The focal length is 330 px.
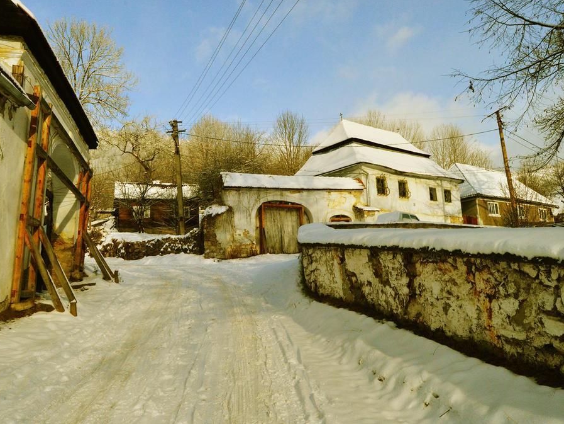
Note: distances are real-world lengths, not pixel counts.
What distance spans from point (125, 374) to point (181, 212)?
18821 millimetres

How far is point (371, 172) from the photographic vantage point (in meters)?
22.6

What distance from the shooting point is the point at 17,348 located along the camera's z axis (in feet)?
13.1

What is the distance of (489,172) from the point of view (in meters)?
34.6

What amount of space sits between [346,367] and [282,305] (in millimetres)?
3455

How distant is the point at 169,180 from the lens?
115ft

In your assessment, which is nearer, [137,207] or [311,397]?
[311,397]

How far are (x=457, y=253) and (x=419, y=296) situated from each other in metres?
0.85

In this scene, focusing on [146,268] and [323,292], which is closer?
[323,292]

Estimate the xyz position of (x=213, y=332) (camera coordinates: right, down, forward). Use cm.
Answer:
(-105, 185, 503)

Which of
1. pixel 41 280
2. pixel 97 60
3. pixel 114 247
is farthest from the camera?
pixel 97 60

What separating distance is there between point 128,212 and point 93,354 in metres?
26.0

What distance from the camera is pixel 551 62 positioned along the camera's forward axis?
229 inches

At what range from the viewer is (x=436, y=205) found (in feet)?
86.1

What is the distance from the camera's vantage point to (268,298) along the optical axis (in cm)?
782

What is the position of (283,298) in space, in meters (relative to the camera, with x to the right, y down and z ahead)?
(0.04, 1.97, 7.50)

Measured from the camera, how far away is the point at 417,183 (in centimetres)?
2541

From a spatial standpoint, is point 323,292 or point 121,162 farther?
point 121,162

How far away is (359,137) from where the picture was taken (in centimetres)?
2675

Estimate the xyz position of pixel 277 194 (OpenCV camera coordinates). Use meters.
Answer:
(-0.24, -0.90, 16.84)

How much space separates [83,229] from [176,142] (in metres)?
14.7

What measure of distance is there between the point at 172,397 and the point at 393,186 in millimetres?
22754

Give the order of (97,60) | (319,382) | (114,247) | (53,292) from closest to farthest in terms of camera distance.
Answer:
(319,382), (53,292), (114,247), (97,60)
